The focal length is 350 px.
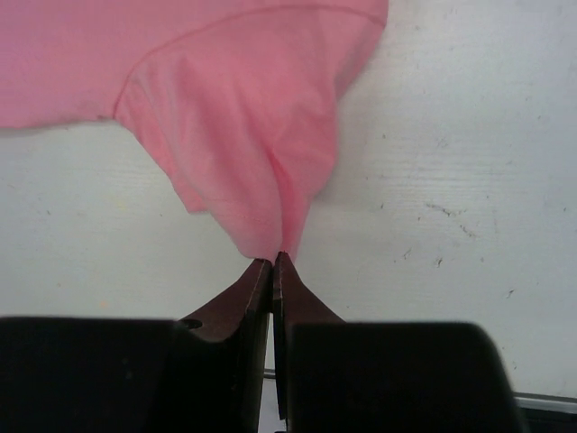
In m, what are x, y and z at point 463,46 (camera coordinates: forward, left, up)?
(0.183, -0.092, 0.092)

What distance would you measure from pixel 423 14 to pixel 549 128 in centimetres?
9.2

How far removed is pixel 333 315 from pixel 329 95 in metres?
0.139

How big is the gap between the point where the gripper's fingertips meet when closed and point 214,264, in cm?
12.2

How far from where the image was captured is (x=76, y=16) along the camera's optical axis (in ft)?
0.692

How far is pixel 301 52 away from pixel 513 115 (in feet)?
0.396

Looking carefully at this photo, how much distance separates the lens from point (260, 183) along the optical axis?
7.70 inches

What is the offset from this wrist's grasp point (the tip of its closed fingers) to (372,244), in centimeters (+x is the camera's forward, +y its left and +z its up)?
(8.3, -6.2, 0.2)

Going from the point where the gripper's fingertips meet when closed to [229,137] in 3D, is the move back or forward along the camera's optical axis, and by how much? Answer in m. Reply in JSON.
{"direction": "forward", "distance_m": 0.050}

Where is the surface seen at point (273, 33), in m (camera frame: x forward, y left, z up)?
(0.189, 0.008, 0.101)

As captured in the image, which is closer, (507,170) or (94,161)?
(507,170)

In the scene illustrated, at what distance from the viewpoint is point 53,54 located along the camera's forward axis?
0.222m

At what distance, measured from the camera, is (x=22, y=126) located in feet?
0.801

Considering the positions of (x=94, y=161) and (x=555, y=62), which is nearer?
(x=555, y=62)

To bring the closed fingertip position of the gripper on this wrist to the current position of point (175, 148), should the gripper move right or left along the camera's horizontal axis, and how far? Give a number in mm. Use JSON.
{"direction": "left", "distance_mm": 62}

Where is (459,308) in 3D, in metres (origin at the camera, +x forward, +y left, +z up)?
(0.239, -0.116, -0.059)

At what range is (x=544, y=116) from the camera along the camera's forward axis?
18.9cm

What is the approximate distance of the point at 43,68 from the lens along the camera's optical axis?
22.6cm

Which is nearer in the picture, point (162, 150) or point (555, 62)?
point (555, 62)

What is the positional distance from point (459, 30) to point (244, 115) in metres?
0.121

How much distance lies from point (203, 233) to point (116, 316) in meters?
0.119

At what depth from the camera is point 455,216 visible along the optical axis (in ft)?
0.711

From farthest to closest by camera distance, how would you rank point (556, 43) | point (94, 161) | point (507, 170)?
point (94, 161) → point (507, 170) → point (556, 43)

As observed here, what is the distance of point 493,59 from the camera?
18.3 centimetres

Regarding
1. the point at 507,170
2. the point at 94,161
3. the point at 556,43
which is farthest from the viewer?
the point at 94,161

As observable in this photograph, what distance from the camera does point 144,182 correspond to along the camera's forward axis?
245mm

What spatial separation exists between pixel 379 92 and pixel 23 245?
0.973ft
